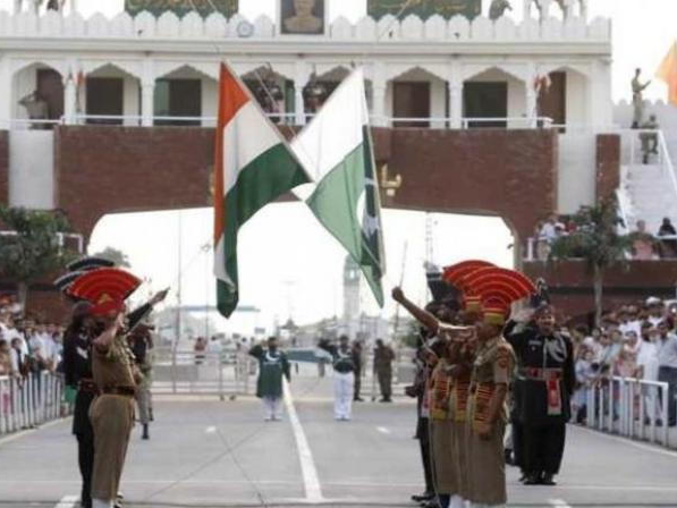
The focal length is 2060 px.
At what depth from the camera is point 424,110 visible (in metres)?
60.4

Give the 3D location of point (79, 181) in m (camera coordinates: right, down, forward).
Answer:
(-6.94, -1.93, 55.28)

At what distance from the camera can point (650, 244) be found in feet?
167

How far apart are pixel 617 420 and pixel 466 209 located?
81.8 feet

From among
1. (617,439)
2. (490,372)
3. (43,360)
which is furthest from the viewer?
(43,360)

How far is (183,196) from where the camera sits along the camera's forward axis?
55771 millimetres

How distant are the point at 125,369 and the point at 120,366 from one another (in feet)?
0.13

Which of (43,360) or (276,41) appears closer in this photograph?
(43,360)

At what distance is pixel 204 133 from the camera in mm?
55876

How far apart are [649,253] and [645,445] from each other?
23.0m

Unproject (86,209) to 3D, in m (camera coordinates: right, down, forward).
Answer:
(-6.77, -1.20, 55.34)

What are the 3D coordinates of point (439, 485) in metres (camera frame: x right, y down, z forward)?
(0.81, 1.85, 16.50)

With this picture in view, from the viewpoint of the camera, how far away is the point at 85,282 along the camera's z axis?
15629 mm

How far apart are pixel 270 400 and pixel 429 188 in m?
20.4

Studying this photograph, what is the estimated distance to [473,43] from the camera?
57.7 meters

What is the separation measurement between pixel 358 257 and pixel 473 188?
38249mm

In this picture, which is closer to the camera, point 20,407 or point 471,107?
point 20,407

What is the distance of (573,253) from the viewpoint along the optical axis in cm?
4943

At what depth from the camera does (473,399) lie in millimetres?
14898

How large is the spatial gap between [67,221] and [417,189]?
9701 millimetres

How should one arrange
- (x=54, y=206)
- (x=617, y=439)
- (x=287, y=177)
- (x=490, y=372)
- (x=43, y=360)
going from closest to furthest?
(x=490, y=372)
(x=287, y=177)
(x=617, y=439)
(x=43, y=360)
(x=54, y=206)

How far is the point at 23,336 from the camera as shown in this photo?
35.4 metres

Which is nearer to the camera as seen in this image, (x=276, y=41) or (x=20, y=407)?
(x=20, y=407)
